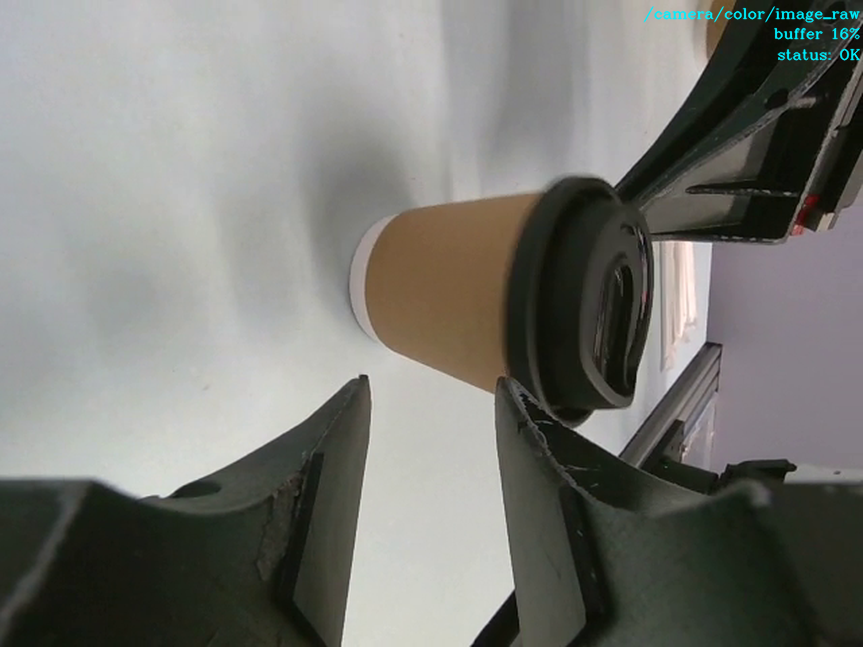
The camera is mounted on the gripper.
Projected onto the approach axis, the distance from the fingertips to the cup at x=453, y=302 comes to 0.038 m.
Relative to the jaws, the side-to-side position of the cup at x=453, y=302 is 0.008 m to the right.
